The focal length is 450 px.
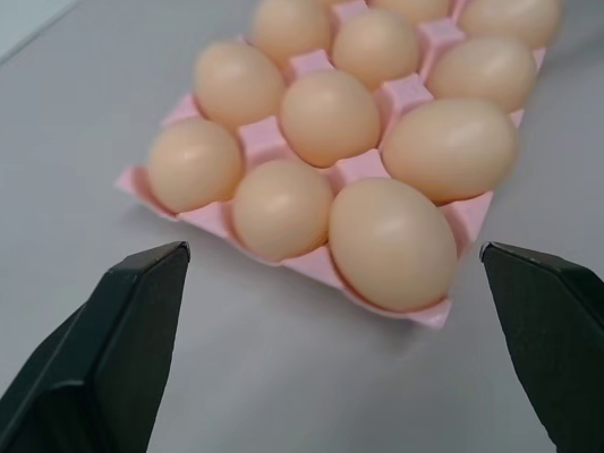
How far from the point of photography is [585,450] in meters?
0.068

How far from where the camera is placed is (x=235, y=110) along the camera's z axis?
0.191 metres

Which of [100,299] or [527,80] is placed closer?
[100,299]

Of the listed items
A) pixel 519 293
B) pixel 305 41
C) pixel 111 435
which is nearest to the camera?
pixel 111 435

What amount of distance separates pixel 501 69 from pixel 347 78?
0.062 m

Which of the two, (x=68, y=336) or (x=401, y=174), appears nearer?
(x=68, y=336)

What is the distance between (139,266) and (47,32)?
28.5 centimetres

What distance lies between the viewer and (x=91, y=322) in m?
0.065

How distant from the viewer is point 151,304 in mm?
76

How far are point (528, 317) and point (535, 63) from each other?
14.6 centimetres

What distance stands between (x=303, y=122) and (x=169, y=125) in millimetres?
62

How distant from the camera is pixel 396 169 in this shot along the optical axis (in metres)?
0.168

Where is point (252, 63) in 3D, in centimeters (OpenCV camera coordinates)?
(-2.2, -7.0, 19.3)

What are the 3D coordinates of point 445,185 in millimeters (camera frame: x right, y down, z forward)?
(52, -15, 162)

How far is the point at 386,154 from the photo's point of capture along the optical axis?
0.564ft

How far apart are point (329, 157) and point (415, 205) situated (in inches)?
1.80

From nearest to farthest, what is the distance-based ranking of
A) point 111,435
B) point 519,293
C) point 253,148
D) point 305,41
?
point 111,435 → point 519,293 → point 253,148 → point 305,41

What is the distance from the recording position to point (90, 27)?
0.941ft

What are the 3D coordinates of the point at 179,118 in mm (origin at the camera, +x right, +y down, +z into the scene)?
(-53, -47, 194)

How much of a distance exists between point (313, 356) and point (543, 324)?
0.098m

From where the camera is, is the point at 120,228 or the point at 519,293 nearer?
the point at 519,293

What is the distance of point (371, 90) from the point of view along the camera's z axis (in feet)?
0.642

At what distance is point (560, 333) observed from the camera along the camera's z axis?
0.247ft
